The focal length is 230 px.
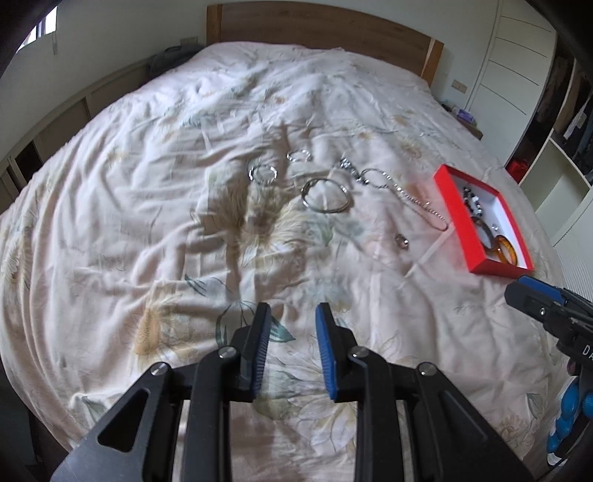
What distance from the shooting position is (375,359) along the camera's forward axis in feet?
0.243

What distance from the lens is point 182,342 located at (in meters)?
0.157

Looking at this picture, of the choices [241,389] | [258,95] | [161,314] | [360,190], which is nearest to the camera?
[241,389]

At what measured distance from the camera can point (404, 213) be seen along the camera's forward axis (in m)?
0.308

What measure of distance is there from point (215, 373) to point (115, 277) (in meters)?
0.215

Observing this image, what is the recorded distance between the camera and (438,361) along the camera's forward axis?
0.191 metres

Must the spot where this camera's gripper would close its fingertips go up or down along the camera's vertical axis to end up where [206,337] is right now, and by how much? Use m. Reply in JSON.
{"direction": "down", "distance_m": 0.038}

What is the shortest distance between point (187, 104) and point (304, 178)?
0.436m

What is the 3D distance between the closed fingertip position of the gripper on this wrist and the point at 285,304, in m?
0.084

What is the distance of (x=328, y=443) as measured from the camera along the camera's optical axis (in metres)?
0.131

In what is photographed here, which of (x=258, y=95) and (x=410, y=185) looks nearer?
(x=410, y=185)

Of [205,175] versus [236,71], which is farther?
[236,71]

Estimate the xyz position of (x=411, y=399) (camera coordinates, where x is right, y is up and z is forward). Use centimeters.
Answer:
(4.2, -5.4, 6.1)

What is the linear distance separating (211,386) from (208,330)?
0.126 meters

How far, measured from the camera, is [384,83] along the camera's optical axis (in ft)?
2.963

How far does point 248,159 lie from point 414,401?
0.334 m

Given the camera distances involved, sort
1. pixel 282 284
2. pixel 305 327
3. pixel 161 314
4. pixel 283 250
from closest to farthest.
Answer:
pixel 161 314 → pixel 305 327 → pixel 282 284 → pixel 283 250

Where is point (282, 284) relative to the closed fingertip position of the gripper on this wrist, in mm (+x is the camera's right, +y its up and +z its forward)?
(-11, 1, 94)

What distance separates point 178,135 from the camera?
0.328 meters

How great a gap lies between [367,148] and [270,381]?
1.380 feet

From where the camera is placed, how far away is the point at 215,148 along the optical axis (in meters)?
0.324

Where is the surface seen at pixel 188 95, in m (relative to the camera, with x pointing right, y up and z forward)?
(-0.317, 0.466, 0.519)

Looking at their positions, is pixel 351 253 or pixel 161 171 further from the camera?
pixel 161 171

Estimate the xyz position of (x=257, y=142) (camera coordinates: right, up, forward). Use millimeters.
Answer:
(-58, 170, 332)

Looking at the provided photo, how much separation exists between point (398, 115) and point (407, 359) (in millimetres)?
684

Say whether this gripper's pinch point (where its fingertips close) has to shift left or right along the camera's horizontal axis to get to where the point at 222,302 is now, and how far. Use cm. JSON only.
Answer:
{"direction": "left", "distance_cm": 6.2}

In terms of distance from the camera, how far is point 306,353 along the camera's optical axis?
18.7 cm
